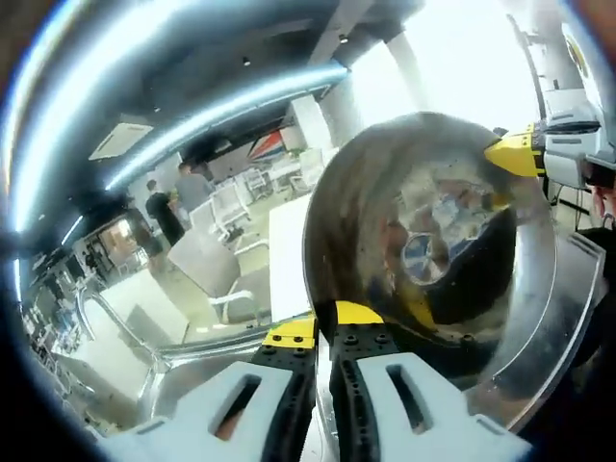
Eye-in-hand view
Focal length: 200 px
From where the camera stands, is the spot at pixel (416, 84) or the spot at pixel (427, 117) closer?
The spot at pixel (427, 117), by the look of it.
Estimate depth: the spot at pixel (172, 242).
About 2.97 m.
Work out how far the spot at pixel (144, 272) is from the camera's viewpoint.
1.37 m.
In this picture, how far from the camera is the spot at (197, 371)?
That's 0.34 m.
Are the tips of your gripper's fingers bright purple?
No, the fingertips are yellow.
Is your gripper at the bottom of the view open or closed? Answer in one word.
Closed
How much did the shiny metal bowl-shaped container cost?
I can't tell its price.
